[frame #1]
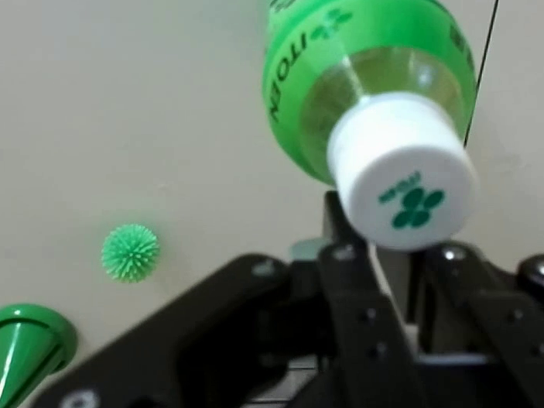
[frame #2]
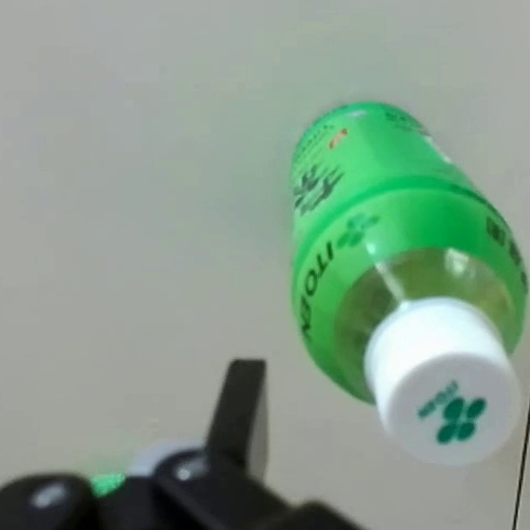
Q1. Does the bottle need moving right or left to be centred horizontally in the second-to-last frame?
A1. left

